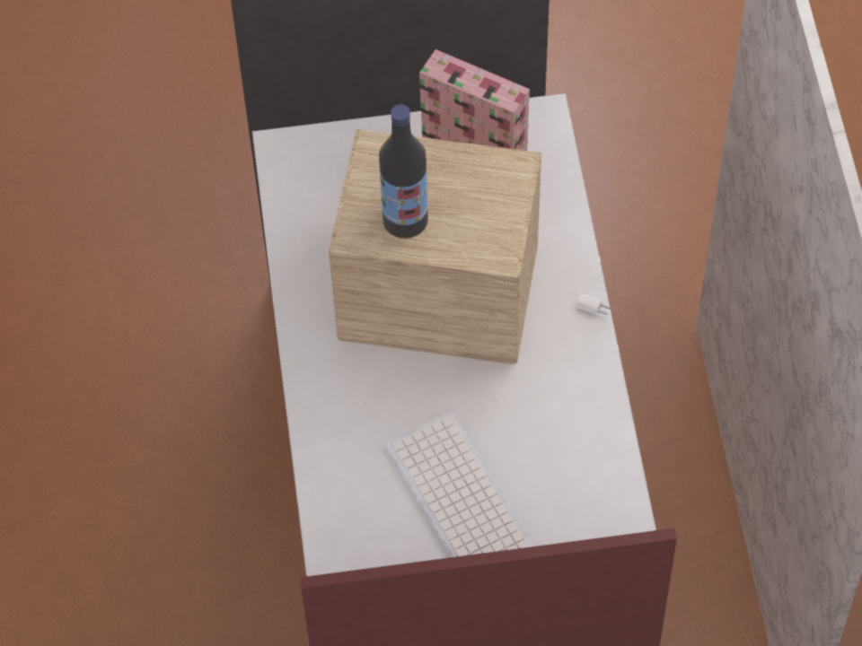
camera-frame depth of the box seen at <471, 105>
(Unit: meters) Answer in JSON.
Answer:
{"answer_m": 4.16}
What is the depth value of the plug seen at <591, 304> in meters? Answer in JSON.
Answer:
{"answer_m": 4.22}
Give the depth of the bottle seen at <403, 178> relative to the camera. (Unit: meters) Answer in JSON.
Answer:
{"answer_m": 3.83}
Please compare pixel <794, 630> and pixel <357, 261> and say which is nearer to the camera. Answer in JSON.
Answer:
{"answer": "pixel <357, 261>"}
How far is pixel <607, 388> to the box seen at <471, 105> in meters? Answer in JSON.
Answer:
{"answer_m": 0.54}
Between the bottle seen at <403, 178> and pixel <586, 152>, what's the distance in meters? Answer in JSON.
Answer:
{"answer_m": 1.79}
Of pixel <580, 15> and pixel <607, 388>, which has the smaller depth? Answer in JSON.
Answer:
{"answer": "pixel <607, 388>"}
